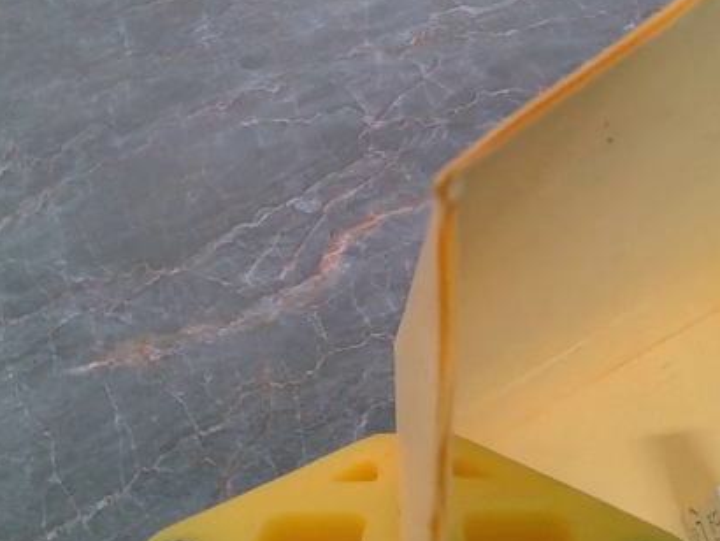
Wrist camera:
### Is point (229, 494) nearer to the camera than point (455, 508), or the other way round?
Comparing point (455, 508) and point (229, 494), the smaller distance from the camera belongs to point (455, 508).

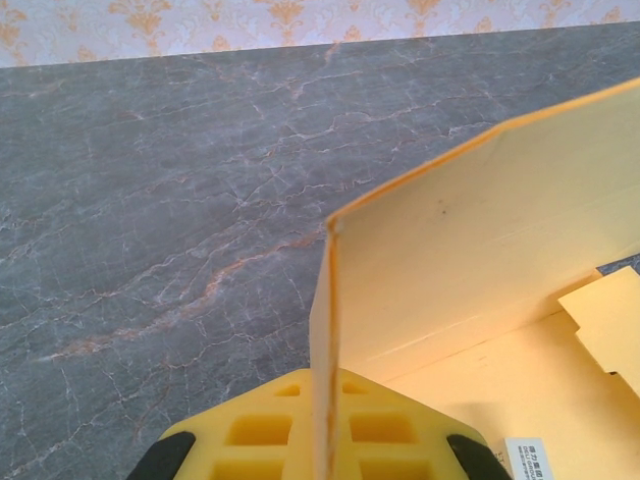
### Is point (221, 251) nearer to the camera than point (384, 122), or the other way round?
Comparing point (384, 122) and point (221, 251), the smaller distance from the camera belongs to point (221, 251).

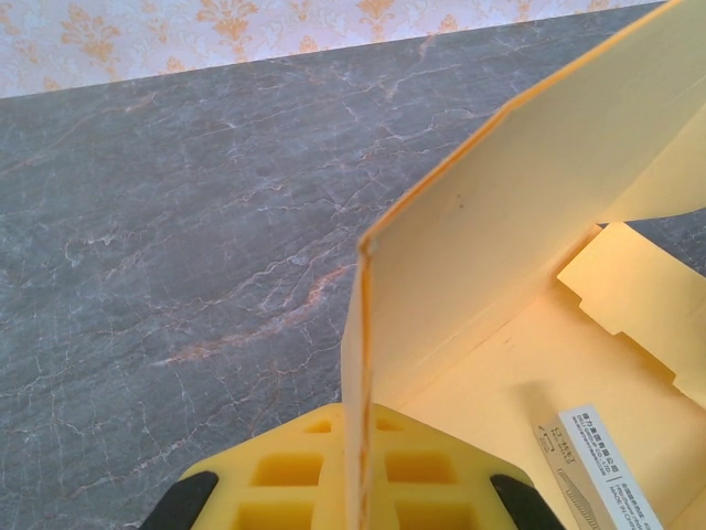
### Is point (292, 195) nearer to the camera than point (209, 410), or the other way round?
Comparing point (209, 410) and point (292, 195), the smaller distance from the camera belongs to point (209, 410).

